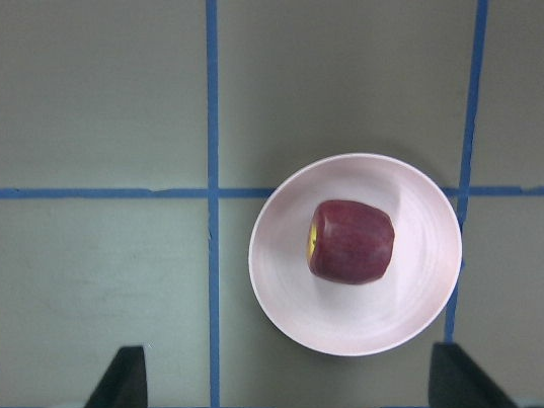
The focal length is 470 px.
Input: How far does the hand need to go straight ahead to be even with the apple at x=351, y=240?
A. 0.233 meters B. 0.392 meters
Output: A
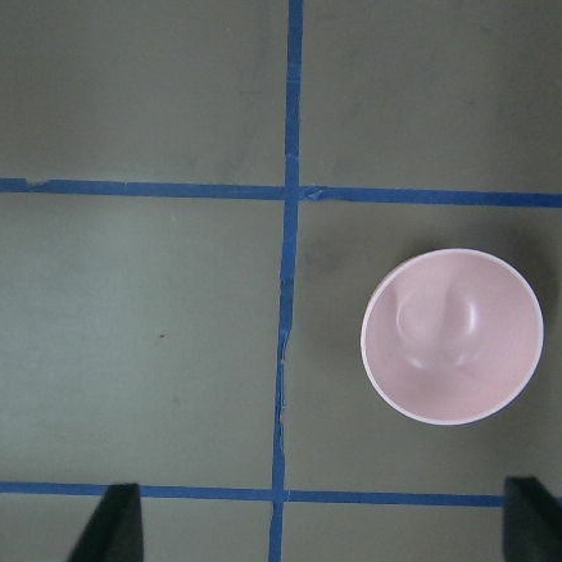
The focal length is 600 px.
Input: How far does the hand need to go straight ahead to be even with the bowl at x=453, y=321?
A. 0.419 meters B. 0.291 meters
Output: B
